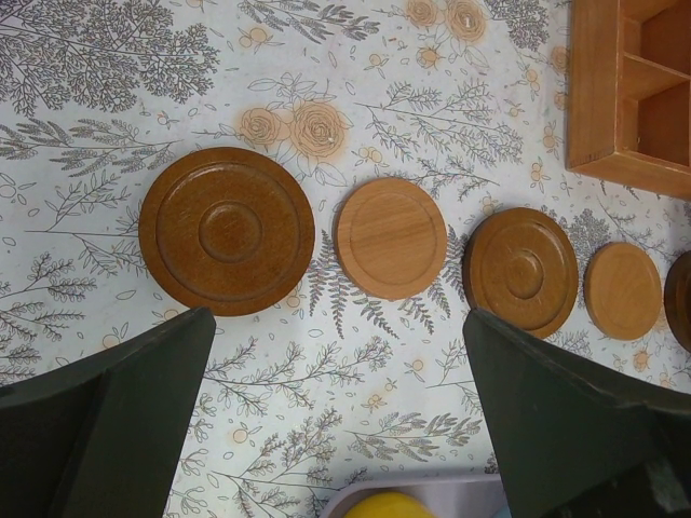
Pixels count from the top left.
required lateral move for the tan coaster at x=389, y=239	right
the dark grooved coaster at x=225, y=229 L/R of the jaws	left
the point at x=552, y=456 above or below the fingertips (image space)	below
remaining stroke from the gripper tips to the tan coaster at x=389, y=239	5.1 inches
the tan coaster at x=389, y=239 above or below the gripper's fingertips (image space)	above
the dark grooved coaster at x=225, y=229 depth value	10.6 inches
